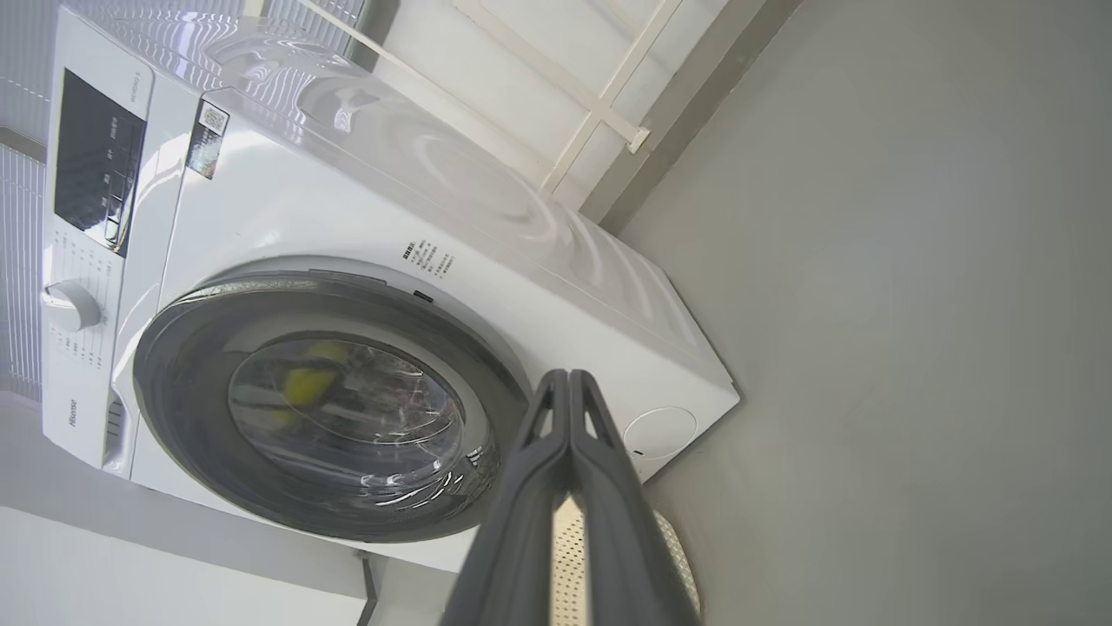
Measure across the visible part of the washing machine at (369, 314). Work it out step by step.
Actual span ≈ 63.3 cm
Edge pixels: (311, 533), (424, 111)
Span in pixels = √((424 − 311)² + (533 − 111)²) = 437 px
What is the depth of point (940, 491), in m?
0.351
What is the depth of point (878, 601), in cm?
35.5
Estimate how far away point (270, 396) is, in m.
0.543
